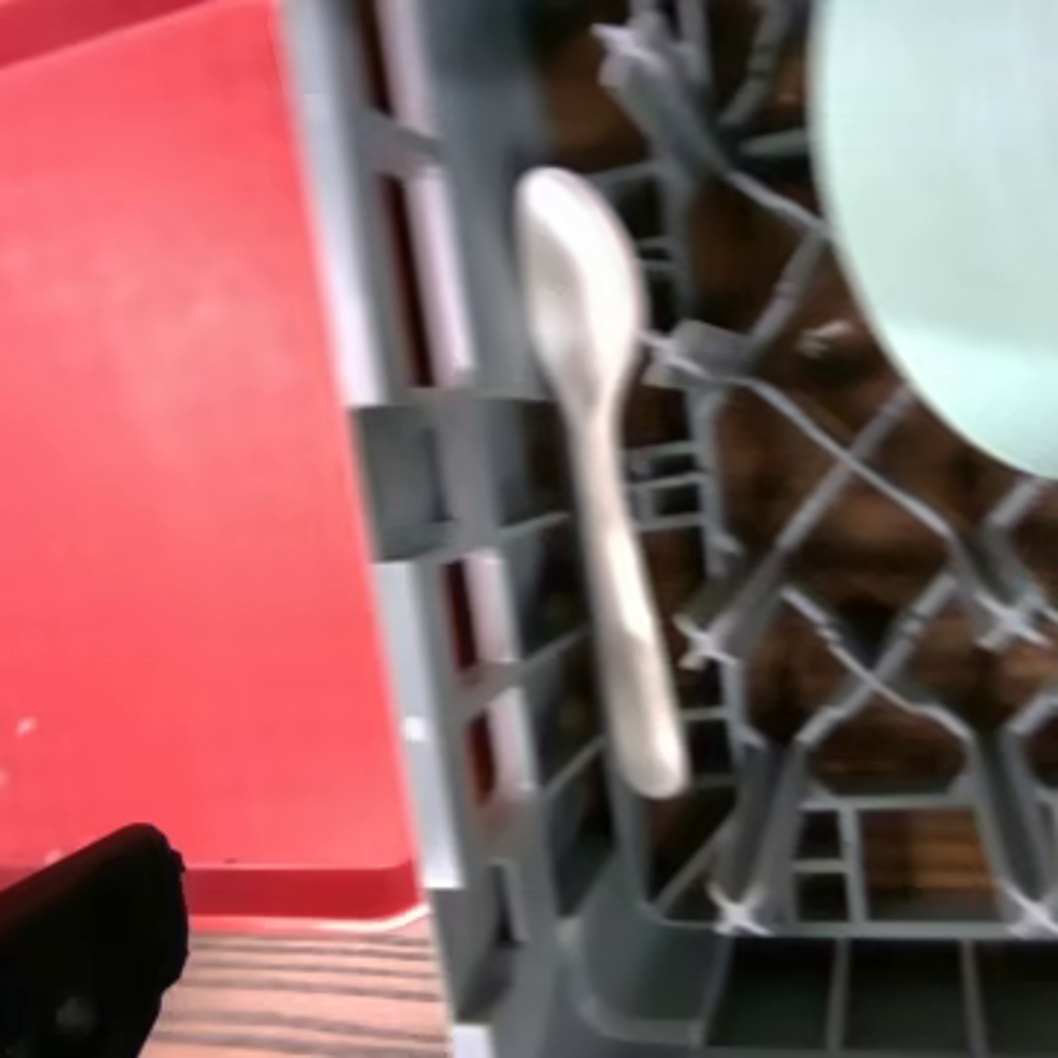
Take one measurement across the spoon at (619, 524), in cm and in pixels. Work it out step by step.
Physical size ~ 15.4 cm
Endpoints: (565, 170), (662, 798)
Size in the image = sqrt((662 - 565)**2 + (798 - 170)**2) = 635 px
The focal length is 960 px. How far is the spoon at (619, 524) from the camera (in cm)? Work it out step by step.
Distance from the camera = focal length * physical size / size in the image = 960 * 15.4 / 635 = 23.3 cm
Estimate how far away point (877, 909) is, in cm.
25.1
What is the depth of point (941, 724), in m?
0.246
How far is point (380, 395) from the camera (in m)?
0.175
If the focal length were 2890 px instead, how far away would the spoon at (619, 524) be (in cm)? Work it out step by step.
Distance from the camera = focal length * physical size / size in the image = 2890 * 15.4 / 635 = 70.1 cm
